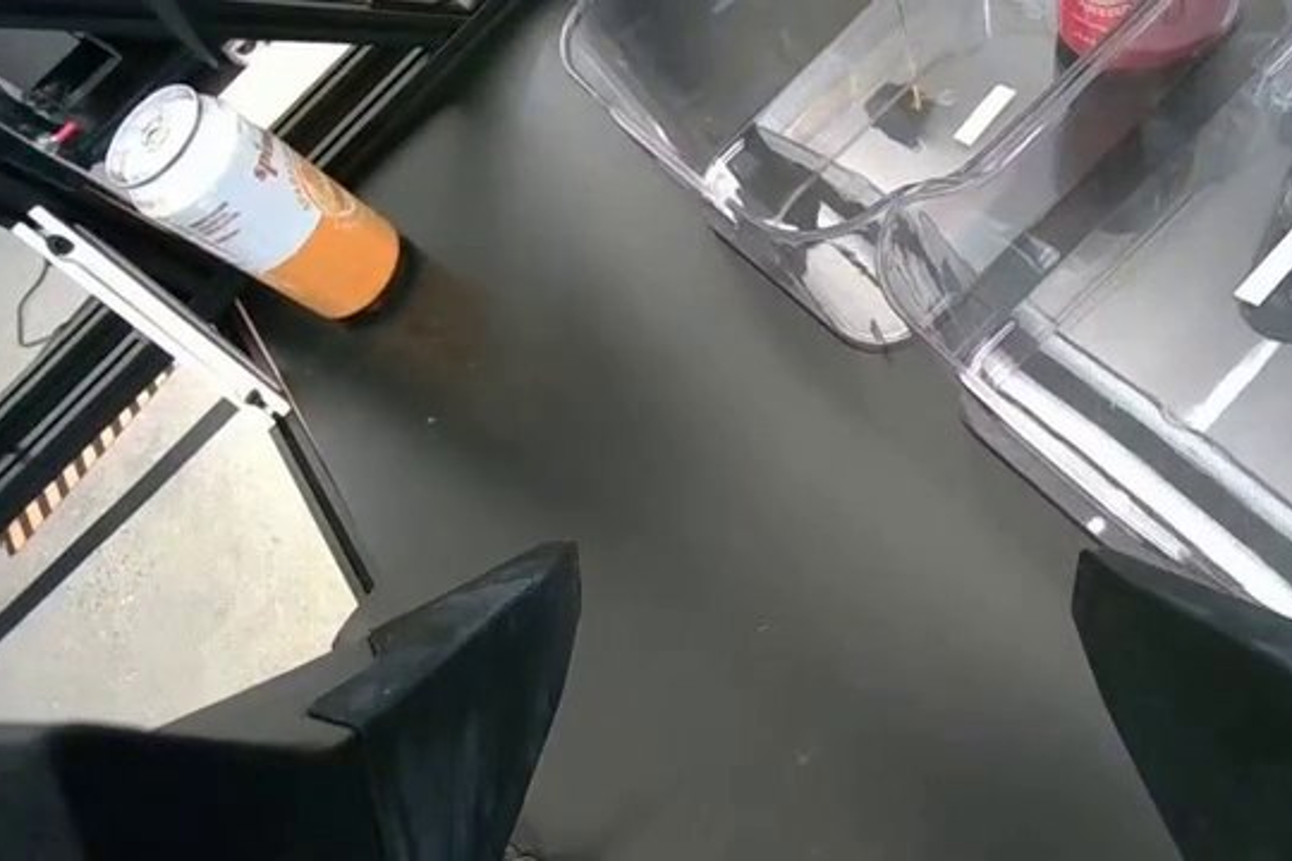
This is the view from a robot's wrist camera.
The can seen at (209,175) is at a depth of 34 centimetres.
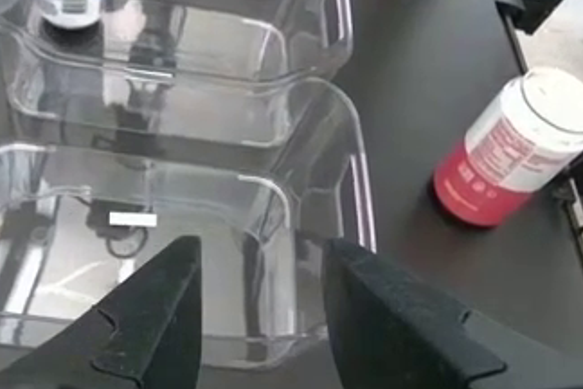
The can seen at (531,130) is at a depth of 37 centimetres.
